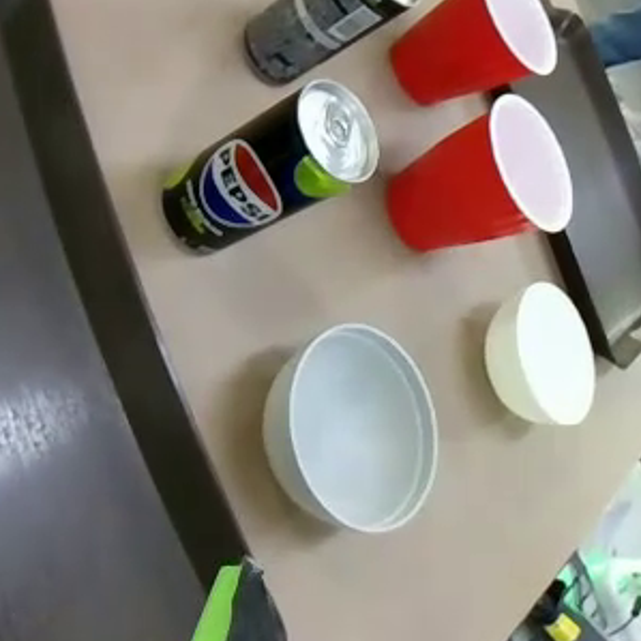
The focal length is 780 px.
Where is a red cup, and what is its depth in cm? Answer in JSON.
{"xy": [489, 37], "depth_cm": 56.4}
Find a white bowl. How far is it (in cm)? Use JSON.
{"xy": [346, 412], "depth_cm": 45.3}
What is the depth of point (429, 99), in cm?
63.7
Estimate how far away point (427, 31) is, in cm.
59.7
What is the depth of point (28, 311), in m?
0.325
